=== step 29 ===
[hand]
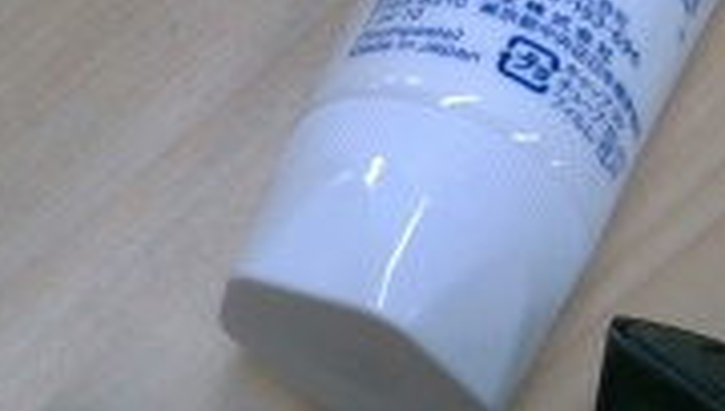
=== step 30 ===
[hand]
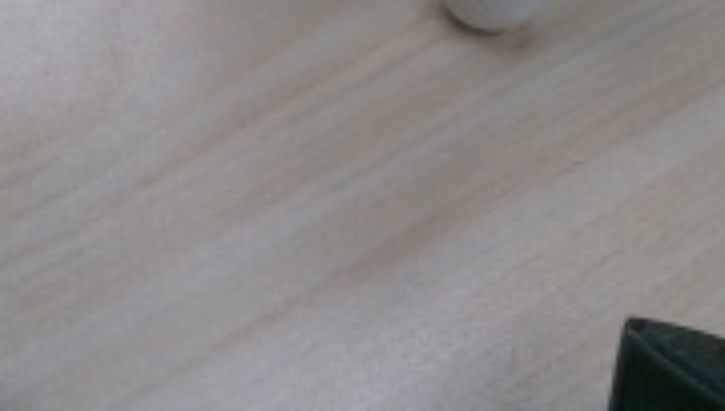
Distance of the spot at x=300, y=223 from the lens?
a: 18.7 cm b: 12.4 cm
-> b
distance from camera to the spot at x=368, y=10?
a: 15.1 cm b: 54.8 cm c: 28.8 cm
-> a
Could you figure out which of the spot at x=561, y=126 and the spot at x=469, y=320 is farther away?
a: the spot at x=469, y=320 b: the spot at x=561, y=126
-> b
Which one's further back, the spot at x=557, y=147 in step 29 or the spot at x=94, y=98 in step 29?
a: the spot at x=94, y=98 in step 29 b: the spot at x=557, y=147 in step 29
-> a
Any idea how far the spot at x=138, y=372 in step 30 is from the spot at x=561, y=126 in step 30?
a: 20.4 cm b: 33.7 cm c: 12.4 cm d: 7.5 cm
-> d
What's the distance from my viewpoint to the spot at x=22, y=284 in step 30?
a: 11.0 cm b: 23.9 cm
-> a
